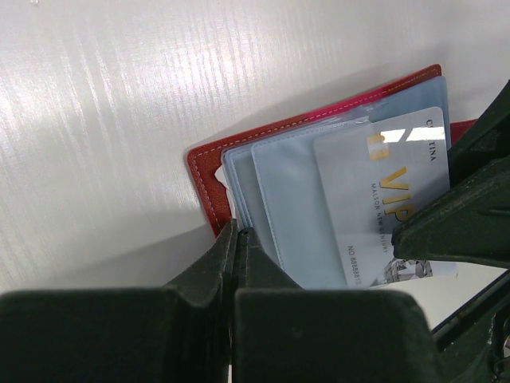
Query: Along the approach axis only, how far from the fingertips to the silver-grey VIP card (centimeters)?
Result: Around 1.9cm to go.
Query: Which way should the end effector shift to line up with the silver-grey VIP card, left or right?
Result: Right, I think.
